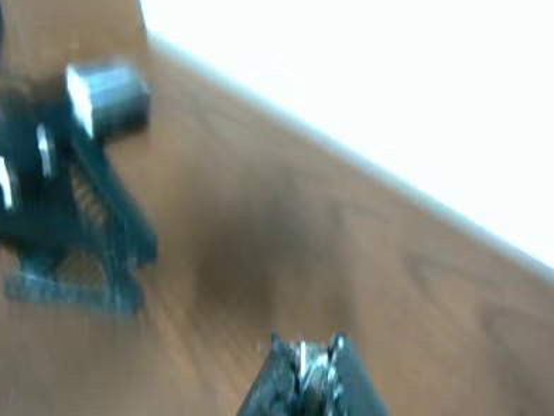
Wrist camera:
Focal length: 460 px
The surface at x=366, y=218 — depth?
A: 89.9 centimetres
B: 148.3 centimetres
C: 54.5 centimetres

C

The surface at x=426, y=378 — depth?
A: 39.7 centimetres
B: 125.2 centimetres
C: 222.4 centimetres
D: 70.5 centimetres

A

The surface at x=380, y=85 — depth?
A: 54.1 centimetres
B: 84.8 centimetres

A

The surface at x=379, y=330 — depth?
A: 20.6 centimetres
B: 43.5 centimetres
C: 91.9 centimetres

B

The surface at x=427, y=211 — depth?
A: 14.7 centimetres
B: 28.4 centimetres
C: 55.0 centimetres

C

